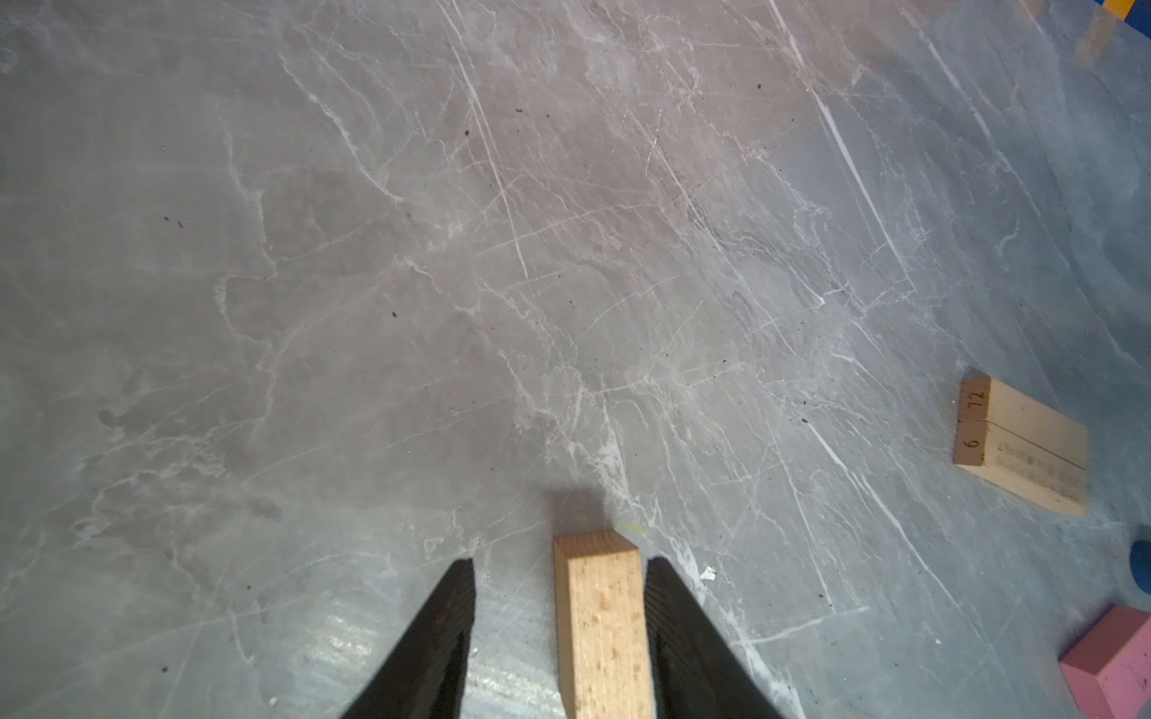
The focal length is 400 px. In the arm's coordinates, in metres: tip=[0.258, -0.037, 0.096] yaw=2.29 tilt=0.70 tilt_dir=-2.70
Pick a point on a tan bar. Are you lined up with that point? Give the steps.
Tan bar: pixel (601, 622)
Spot straight below the gripper: (512, 518)
Gap right in the image: about 0.030 m
Gap up in the image: about -0.032 m
Image right, in the arm's axes = (cos(yaw), sin(yaw)) = (cos(2.29), sin(2.29)) = (-0.659, 0.752)
Image up, in the arm's axes = (-sin(yaw), cos(yaw)) = (-0.752, -0.659)
Move = gap right * image right + gap up * image up = 0.030 * (-0.659, 0.752) + (-0.032) * (-0.752, -0.659) = (0.004, 0.044) m
New position = tip + move = (0.258, -0.037) + (0.004, 0.044) = (0.262, 0.007) m
Distance to move = sqrt(0.004^2 + 0.044^2) = 0.044 m
Lined up (within 0.02 m)? 0.044 >= 0.02, so no
